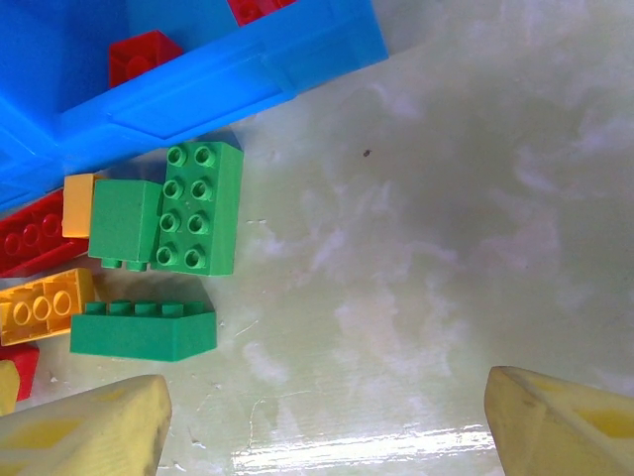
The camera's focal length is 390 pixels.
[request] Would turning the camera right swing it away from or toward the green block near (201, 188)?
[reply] away from
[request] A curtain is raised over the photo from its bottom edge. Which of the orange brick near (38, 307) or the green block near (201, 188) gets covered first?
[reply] the orange brick
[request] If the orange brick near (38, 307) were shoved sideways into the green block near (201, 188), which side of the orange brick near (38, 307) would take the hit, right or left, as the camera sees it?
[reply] right
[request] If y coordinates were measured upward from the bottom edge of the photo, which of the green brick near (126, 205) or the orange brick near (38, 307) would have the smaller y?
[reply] the orange brick
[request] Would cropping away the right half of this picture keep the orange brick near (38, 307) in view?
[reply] yes
